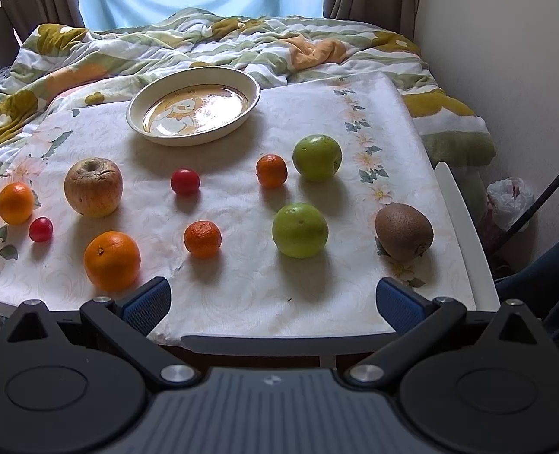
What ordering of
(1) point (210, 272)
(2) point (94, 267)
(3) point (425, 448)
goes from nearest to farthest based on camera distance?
(3) point (425, 448) → (2) point (94, 267) → (1) point (210, 272)

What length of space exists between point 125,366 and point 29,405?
0.91 inches

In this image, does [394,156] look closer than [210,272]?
No

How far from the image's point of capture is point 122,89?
2.584 ft

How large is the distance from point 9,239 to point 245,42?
39.04 inches

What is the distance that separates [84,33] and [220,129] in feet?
3.309

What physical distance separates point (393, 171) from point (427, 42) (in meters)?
1.125

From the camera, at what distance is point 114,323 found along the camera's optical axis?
7.5cm

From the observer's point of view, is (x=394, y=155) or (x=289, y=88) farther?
(x=289, y=88)

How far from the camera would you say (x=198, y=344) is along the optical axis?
24.0 cm

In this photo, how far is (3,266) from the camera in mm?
284

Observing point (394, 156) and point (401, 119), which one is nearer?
point (394, 156)

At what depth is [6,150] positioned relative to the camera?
2.309ft

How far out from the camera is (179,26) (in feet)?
3.554

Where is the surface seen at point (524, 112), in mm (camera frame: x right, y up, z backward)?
(654, 287, -628)

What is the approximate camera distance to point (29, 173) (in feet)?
1.242

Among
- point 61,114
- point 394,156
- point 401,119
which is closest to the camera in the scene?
point 394,156

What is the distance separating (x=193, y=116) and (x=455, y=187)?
0.356m

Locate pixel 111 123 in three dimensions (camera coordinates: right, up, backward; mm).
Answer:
(-268, 161, -443)

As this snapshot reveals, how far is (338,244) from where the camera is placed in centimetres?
31.1

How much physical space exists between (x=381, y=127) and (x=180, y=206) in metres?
0.288

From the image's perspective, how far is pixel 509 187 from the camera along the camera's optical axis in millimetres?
689

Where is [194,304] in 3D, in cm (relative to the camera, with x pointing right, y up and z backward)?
(-7.4, -6.9, -27.3)
